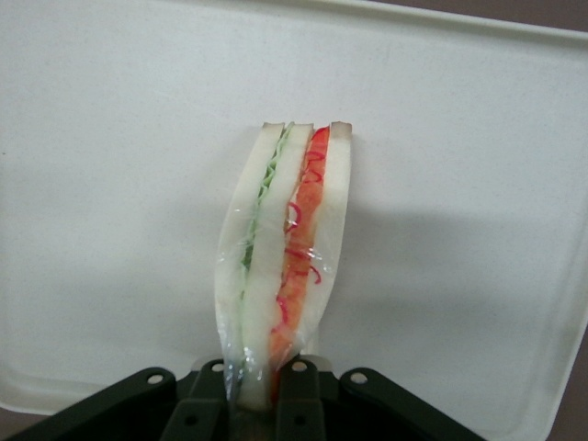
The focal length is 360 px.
Which one is less deep in the scene, the spot at <526, 16> or the spot at <556, 259>?
spot at <526, 16>

quick q: the spot at <411, 356> under 6.5 inches from the cam? Yes or no?
no

what's the real distance the spot at <542, 417> to the spot at <207, 373>
(in inches) Just the number.
9.8

Camera-to-spot at <126, 217> range (inches)? Just the number.
8.4

Let me know whether the spot at <207, 373> is farther from the camera than 9 inches. Yes or no?
no

What's the camera depth reading for the spot at <542, 417> (inches)? Just the number.
9.5

How far is the spot at <20, 71> from me, looking through this camera (inches)? Just the number.
7.7

